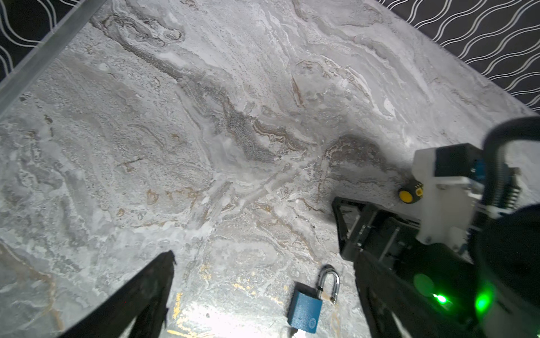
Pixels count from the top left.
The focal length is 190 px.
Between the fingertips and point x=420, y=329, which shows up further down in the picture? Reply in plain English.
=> In the picture, point x=420, y=329 appears further down.
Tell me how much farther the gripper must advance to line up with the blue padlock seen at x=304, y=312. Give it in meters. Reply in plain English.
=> The axial distance from the jaws to the blue padlock seen at x=304, y=312 is 0.062m.
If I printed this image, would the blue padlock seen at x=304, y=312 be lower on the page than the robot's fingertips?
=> Yes.
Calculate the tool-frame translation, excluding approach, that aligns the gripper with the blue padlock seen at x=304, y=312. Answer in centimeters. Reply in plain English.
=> In gripper coordinates, pointing the fingers straight at the blue padlock seen at x=304, y=312 calls for a shift of 4.9cm right and 16.7cm down.
